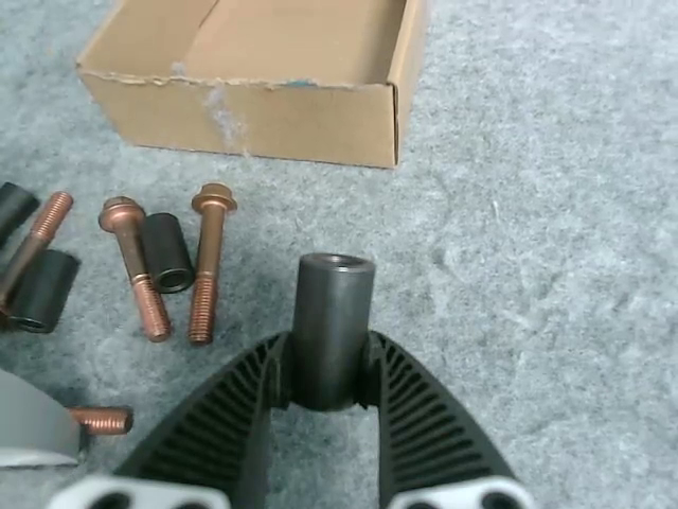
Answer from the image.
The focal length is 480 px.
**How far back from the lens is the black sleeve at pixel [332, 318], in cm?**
11.7 centimetres

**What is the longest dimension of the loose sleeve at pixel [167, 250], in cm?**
3.8 centimetres

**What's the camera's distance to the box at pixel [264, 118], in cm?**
21.7 centimetres

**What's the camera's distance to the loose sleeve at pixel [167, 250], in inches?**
8.2 inches

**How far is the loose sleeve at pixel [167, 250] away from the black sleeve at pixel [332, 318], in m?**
0.121 metres

